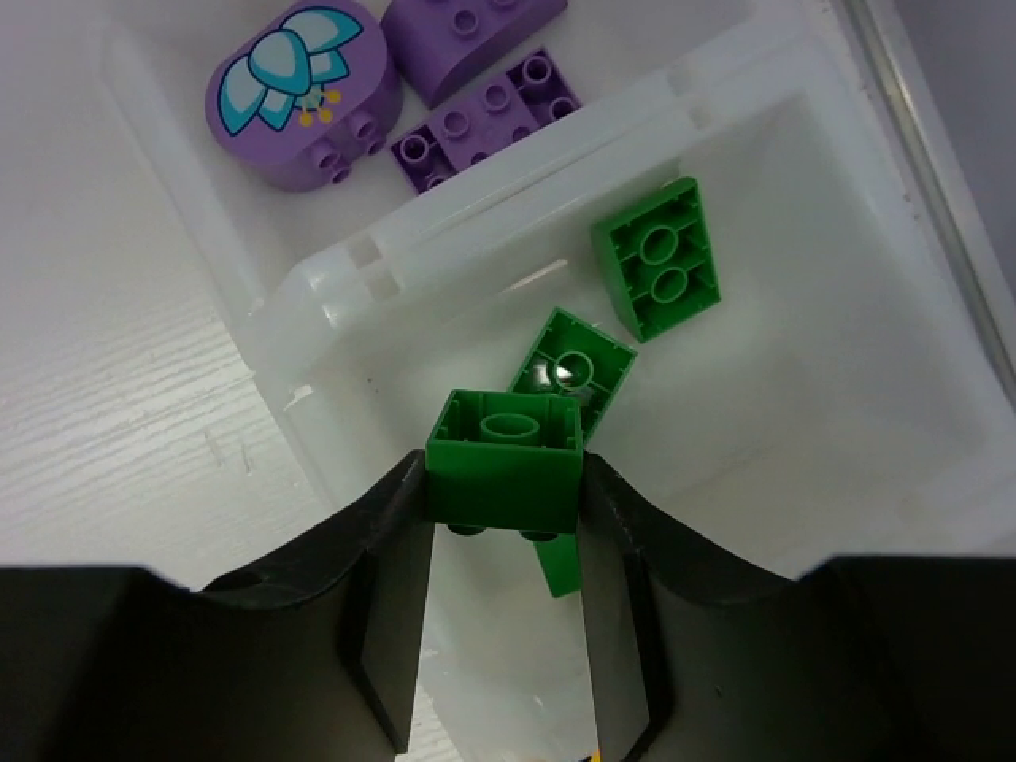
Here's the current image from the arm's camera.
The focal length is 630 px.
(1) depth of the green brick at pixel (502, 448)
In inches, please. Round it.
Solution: Looks like 5 in.
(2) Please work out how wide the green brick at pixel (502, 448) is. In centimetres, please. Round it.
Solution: Around 3 cm across.
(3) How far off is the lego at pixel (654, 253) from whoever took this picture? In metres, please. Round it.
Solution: Around 0.20 m.
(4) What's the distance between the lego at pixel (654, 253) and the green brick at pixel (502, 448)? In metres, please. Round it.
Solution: ~0.10 m
